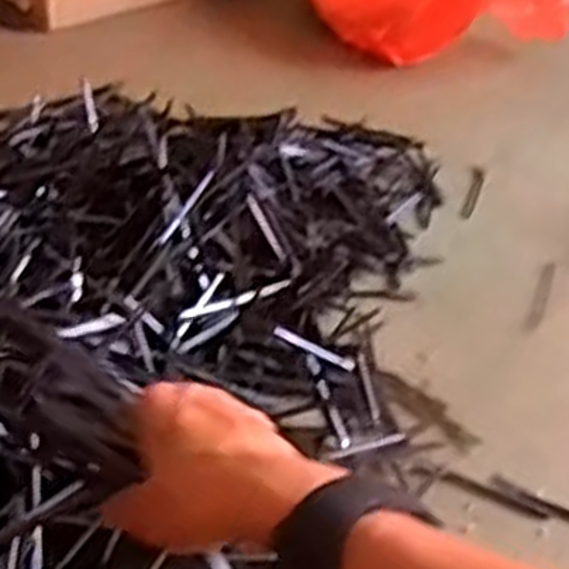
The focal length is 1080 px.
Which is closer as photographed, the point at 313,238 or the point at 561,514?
the point at 561,514

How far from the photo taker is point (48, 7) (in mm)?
1181

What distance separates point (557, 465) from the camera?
72.4 cm

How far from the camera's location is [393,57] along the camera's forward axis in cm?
114.7

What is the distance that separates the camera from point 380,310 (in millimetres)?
836

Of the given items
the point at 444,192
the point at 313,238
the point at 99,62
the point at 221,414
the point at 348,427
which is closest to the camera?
the point at 221,414

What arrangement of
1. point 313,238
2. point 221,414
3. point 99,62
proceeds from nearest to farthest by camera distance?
1. point 221,414
2. point 313,238
3. point 99,62

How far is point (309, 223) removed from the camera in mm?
866

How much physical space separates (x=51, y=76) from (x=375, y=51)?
33.6 cm

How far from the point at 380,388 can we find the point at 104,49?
567mm

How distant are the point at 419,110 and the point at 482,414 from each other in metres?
0.429

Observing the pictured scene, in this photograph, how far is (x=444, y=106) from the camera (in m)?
1.101

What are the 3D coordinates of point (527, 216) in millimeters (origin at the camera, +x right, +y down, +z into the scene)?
(217, -61, 954)

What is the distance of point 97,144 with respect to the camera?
2.760 ft

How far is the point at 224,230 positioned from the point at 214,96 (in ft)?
1.098

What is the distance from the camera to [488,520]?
69.1cm

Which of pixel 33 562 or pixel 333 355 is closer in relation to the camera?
pixel 33 562

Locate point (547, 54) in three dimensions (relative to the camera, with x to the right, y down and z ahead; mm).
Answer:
(290, -255, 1180)

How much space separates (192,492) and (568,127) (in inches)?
30.10

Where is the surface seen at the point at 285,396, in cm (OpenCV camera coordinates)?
(0.1, 7.7, 74.9)

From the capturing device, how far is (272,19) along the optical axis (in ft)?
4.094

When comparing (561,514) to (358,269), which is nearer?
(561,514)

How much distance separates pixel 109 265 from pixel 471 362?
0.276m
